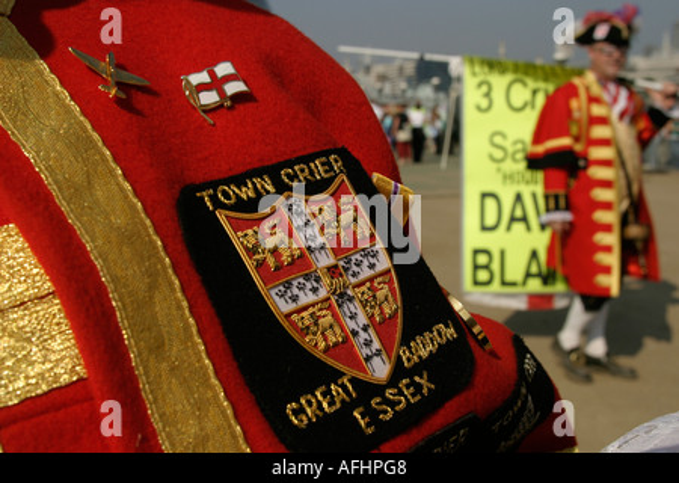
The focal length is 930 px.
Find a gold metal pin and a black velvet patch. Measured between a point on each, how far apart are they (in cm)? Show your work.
Gold metal pin: at (109, 73), depth ~ 29.9 cm
Black velvet patch: at (293, 366), depth ~ 28.7 cm
Difference in the image plane ~ 11.0 cm
Depth difference = 29.9 - 28.7 = 1.2 cm
Total distance = sqrt(difference in the image plane**2 + depth difference**2) = sqrt(11.0**2 + 1.2**2) = 11.1 cm
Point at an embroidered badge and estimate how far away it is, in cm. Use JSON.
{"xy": [323, 304], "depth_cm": 30.1}
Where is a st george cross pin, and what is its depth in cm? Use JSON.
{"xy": [213, 88], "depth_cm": 32.0}
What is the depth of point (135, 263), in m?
0.276
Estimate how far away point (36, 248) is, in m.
0.266
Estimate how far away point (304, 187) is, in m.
0.315
